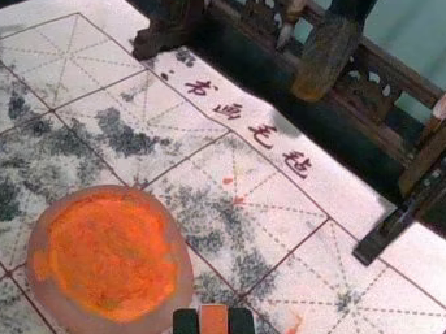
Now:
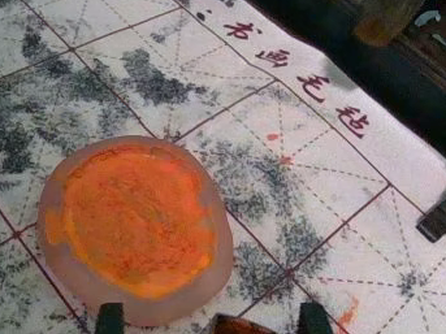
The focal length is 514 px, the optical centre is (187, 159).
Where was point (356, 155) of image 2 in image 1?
[300, 193]
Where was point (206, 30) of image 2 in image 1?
[169, 89]
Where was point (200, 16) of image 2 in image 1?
[164, 76]
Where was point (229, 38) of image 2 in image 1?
[189, 95]
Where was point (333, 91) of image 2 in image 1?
[280, 138]
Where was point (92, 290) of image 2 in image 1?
[74, 318]
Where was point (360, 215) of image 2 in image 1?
[304, 245]
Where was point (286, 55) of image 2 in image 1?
[239, 108]
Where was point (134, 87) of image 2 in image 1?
[107, 142]
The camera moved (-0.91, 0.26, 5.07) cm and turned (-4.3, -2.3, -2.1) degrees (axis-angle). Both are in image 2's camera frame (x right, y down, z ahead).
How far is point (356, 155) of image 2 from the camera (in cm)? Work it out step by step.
In image 1: (300, 193)
Lens distortion: small
With the camera's turn undone = (300, 193) rotated by (4.3, 2.3, 2.1) degrees = (321, 159)
Parallax in x = 321 - 356 = -35 px
Pixels from centre = 321 - 187 = 134 px
Depth = (focal length × move right - pixels from centre × move ahead) / parallax = (514 × (-0.91) - 134 × 5.07) / (-35) = (-467.74 - 679.38) / (-35) = -1147.12 / (-35) = 32.8 cm
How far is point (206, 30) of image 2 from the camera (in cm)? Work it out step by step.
In image 1: (169, 89)
Lens distortion: small
With the camera's turn undone = (169, 89) rotated by (4.3, 2.3, 2.1) degrees = (193, 49)
Parallax in y = 49 - 30 = 19 px
Pixels from centre = 49 - 159 = -110 px
Depth = (focal length × move down - pixels from centre × move ahead) / parallax = (514 × 0.26 - (-110) × 5.07) / 19 = (133.64 - (-557.7)) / 19 = 691.34 / 19 = 36.4 cm
